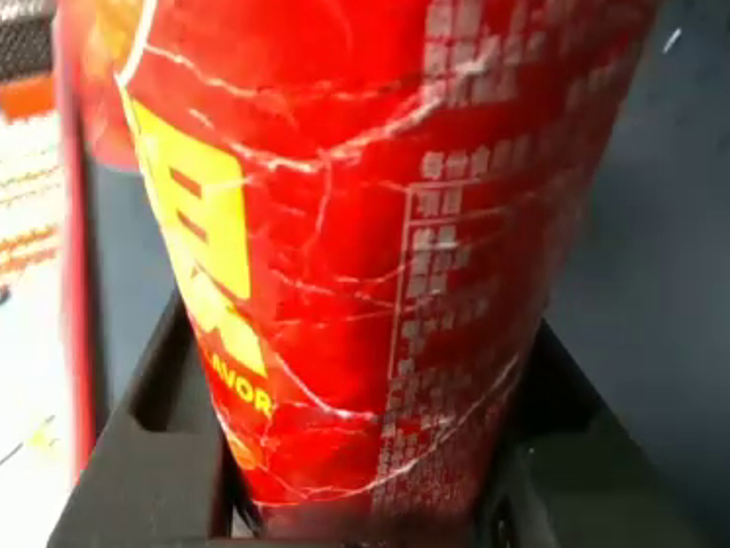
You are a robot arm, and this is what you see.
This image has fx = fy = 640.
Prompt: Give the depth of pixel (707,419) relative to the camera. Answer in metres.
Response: 0.244 m.

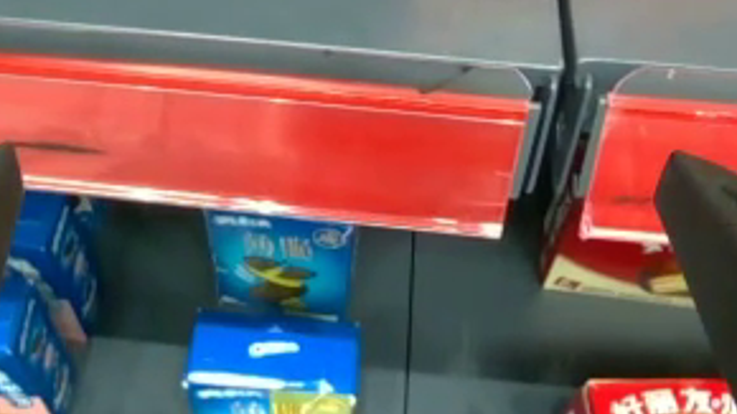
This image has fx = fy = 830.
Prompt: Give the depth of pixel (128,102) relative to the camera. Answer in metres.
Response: 0.223 m.

